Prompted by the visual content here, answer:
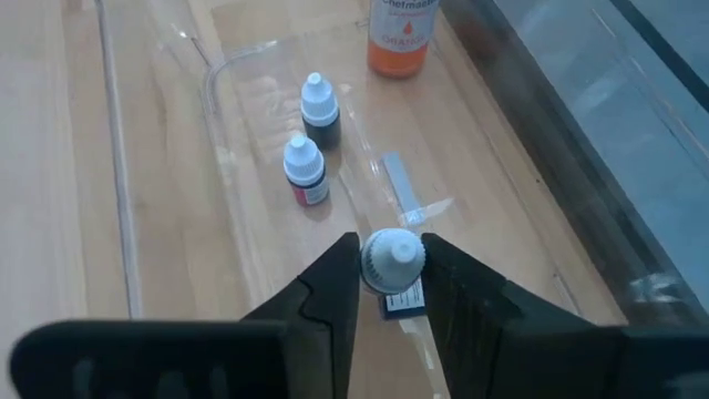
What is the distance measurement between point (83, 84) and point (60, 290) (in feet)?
0.388

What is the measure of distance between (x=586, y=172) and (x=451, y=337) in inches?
5.81

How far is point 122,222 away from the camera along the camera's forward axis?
0.176m

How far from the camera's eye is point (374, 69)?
0.204 meters

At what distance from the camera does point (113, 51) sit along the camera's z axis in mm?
214

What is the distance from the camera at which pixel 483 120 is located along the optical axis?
0.641ft

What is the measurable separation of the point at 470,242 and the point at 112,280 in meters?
0.170

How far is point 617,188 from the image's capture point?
17.9 cm

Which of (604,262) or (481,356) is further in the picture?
(604,262)

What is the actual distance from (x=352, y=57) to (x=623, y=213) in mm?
165

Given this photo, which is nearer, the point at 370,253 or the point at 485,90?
the point at 370,253

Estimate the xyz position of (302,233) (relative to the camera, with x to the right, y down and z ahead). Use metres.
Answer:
(-0.024, 0.016, 0.174)

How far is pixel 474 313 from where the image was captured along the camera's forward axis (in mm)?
71

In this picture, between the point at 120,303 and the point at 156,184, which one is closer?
the point at 120,303

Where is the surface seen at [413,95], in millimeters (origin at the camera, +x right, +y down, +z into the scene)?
(34, -58, 201)

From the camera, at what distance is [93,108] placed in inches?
7.86

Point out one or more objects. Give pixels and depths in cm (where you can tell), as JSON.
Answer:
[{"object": "white-capped bottle", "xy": [394, 257], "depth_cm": 9.4}, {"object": "clear tray", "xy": [222, 67]}]

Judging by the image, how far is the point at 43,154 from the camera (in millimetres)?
190
